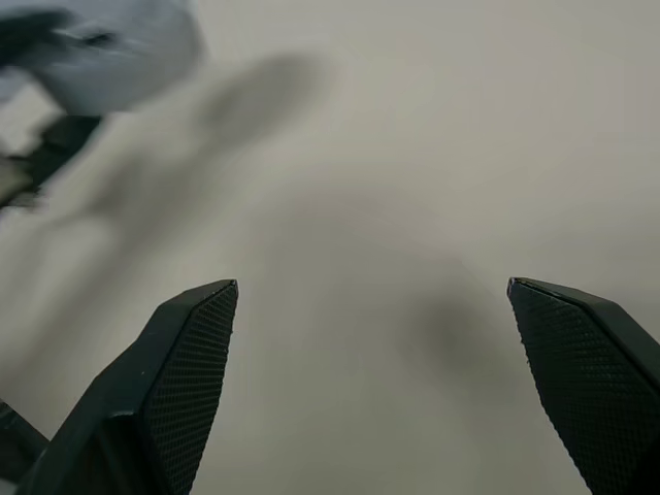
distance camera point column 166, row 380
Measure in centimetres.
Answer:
Roughly 6.2 cm
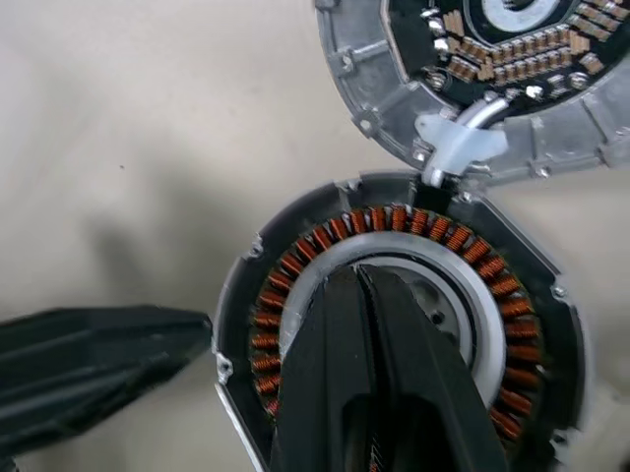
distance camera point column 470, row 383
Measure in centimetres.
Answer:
Roughly 6.1 cm
